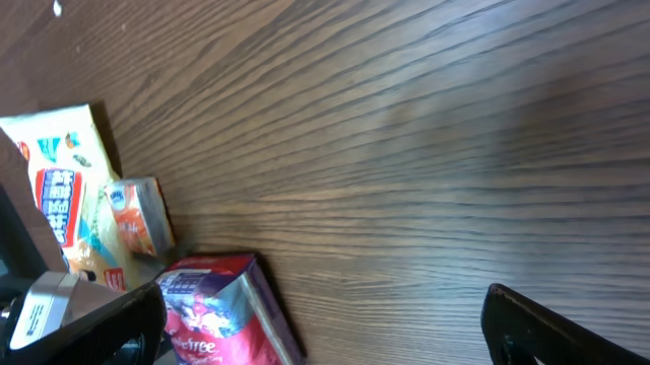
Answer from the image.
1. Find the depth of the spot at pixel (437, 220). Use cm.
19.7 cm
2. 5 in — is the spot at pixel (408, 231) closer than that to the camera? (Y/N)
N
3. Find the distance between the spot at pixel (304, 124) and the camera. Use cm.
21.7 cm
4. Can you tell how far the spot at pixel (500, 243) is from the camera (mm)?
184 mm
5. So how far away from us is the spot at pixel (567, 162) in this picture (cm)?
15.6 cm
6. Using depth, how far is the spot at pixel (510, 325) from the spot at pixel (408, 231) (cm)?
12.9 cm
